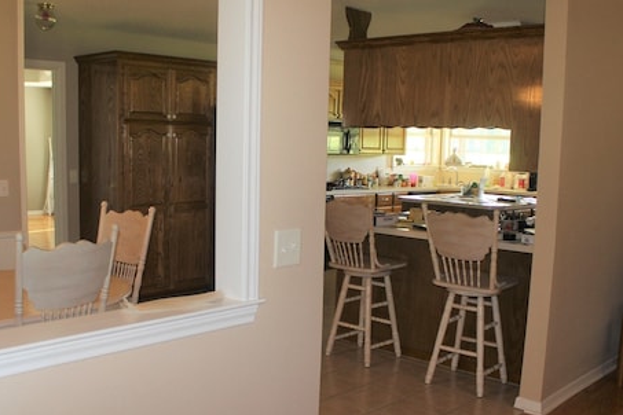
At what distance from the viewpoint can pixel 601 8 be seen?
4201 millimetres

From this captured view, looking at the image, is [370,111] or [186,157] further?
[186,157]

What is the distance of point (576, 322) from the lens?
4.37m

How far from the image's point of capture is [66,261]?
268 cm

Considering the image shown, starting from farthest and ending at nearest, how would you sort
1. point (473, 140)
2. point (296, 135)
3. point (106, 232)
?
1. point (473, 140)
2. point (106, 232)
3. point (296, 135)

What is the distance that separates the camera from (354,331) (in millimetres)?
5436

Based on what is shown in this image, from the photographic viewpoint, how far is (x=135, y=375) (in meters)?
2.07

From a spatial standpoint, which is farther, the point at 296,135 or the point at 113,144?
the point at 113,144

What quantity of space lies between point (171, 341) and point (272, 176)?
623mm

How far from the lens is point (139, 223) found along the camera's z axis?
147 inches

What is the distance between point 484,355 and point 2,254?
10.8 ft

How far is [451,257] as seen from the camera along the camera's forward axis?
14.3ft

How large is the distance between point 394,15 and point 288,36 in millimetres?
3732

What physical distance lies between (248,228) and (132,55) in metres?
4.24

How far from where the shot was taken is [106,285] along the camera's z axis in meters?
2.97

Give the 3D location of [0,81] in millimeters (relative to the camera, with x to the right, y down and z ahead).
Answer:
(-2065, -836, 4847)

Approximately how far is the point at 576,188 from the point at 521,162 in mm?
674

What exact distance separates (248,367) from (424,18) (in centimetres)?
435

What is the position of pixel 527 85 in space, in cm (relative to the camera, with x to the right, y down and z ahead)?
(139, -78, 483)

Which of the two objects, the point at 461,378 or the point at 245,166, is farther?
the point at 461,378

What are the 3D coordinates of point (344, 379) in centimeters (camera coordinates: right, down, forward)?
(20, 106, 449)

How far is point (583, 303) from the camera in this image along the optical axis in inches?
174

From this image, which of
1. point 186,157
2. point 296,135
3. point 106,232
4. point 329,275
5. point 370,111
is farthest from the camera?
point 329,275
